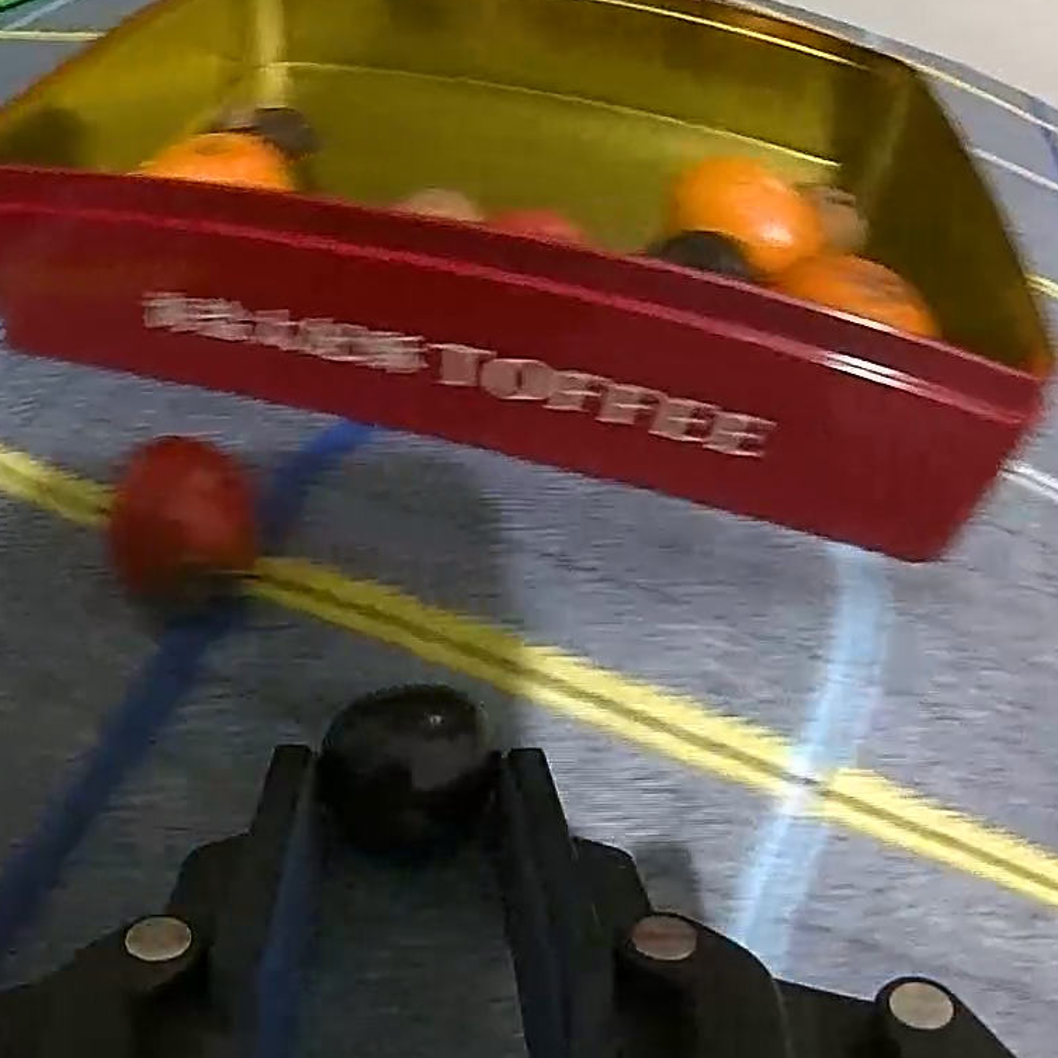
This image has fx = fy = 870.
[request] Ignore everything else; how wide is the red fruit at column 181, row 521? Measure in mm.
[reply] Roughly 25 mm.
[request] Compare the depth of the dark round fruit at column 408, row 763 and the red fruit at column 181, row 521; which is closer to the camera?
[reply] The dark round fruit.
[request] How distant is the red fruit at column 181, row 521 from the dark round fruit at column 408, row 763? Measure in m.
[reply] Roughly 0.054 m.
